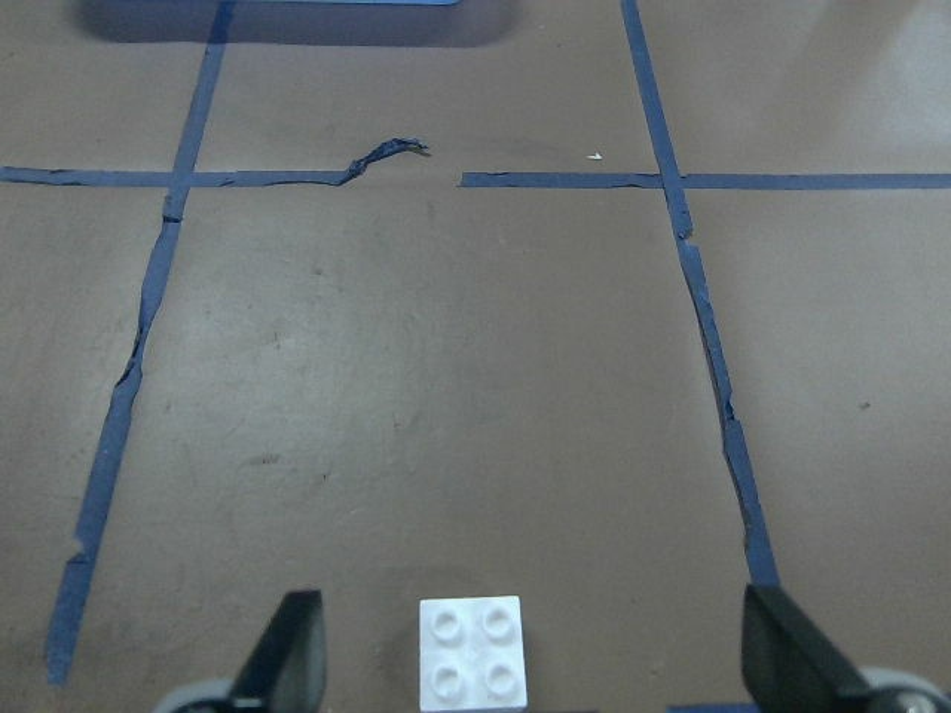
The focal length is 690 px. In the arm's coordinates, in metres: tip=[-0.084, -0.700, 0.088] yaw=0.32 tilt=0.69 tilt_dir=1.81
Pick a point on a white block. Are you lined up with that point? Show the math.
White block: pixel (470, 637)
Where the gripper would land, going straight down: (507, 653)
Error right in the image ~ -0.011 m
Error up in the image ~ 0.005 m
Image right, in the arm's axes = (cos(yaw), sin(yaw)) = (cos(0.32), sin(0.32)) = (0.949, 0.315)
Image up, in the arm's axes = (-sin(yaw), cos(yaw)) = (-0.315, 0.949)
Move = error right * image right + error up * image up = -0.011 * (0.949, 0.315) + 0.005 * (-0.315, 0.949) = (-0.012, 0.001) m
Goal = tip + move = (-0.084, -0.700) + (-0.012, 0.001) = (-0.096, -0.699) m
Distance to move = sqrt((-0.012)**2 + 0.001**2) = 0.012 m
Lined up (within 0.02 m)? 0.012 < 0.02, so yes
